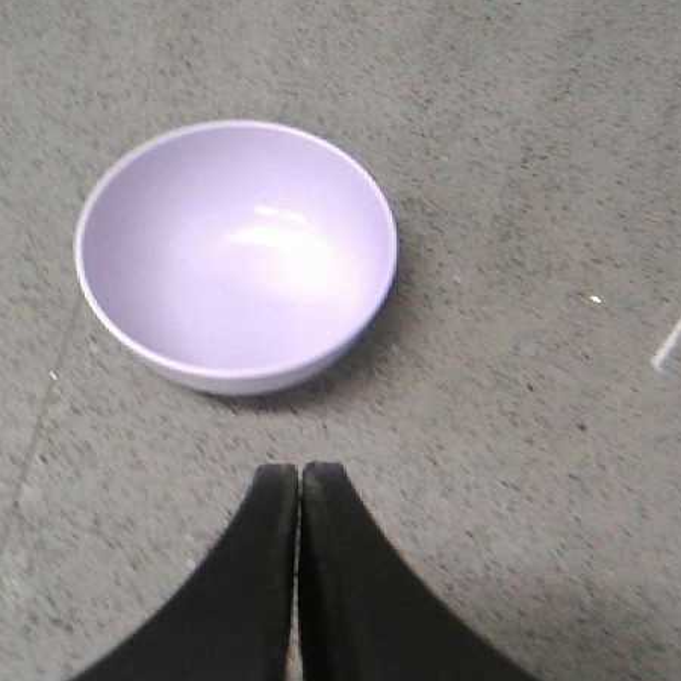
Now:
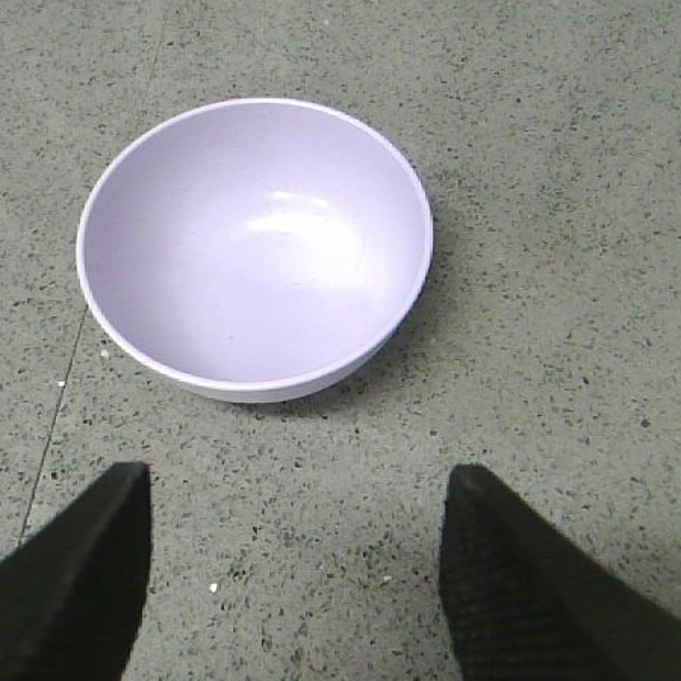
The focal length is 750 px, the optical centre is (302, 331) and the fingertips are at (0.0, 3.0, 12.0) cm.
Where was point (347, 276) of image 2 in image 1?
[318, 286]
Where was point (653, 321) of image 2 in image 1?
[590, 338]
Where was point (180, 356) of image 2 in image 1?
[168, 347]
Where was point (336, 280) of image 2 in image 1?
[309, 291]
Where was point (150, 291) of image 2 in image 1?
[140, 290]
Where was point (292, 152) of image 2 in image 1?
[273, 172]
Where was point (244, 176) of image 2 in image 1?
[228, 192]
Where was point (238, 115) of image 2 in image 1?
[225, 137]
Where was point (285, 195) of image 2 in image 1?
[265, 211]
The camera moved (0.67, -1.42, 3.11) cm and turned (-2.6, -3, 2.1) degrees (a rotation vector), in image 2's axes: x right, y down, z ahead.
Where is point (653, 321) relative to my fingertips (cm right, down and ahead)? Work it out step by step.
Match in image 1: (590, 338)
Lens distortion: small
Corrected for the turn = (590, 338) rotated by (2.6, 3, -2.1) degrees = (636, 292)
Disparity in y = 292 − 321 = -29 px
Pixels from centre = 292 − 331 = -39 px
Depth = (focal length × move down − pixels from centre × move ahead) / disparity = (750 × (-1.42) − (-39) × 3.11) / (-29) = (-1065 − (-121.29)) / (-29) = -943.71 / (-29) = 32.5 cm
Right of the camera ≈ 15.0 cm
Down from the camera ≈ -0.4 cm
From the fingertips = (right, down, depth) − fingertips = (15.0, -0.4, 32.5) − (0.0, 3.0, 12.0) = (15.0, -3.4, 20.5) cm
Between the fingers? no
